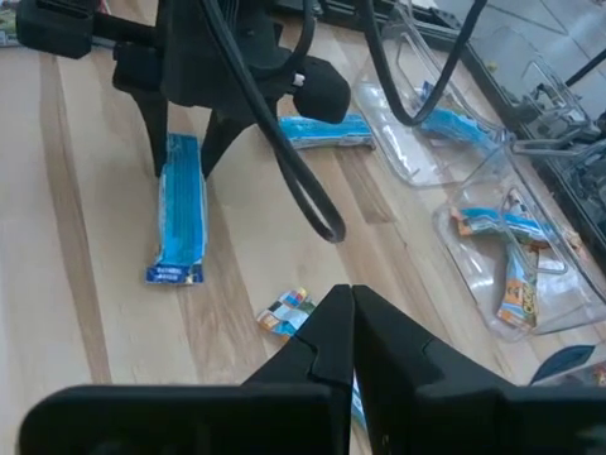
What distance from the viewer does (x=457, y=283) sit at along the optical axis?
0.383 meters

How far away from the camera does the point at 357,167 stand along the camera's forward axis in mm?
404

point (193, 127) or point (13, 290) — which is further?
point (193, 127)

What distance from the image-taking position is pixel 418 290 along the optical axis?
35.5 centimetres

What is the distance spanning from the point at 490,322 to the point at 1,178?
0.393 meters

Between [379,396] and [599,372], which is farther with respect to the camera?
[599,372]

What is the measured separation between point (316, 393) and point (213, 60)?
0.179 metres

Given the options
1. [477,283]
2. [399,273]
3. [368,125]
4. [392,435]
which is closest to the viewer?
[392,435]

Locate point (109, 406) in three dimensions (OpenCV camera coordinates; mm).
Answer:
(-17, 15, 35)

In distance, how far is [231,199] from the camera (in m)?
0.315

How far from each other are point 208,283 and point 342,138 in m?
0.199

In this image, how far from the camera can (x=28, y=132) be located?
270mm

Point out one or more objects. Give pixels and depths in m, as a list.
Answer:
- small blue bar [287, 310]: 0.280 m

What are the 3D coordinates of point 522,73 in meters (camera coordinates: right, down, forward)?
(0.341, -0.239, 0.626)

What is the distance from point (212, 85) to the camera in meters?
0.192

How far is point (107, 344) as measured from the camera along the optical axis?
226 millimetres

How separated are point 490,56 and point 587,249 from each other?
33.9cm

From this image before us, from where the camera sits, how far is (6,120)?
26.7 cm
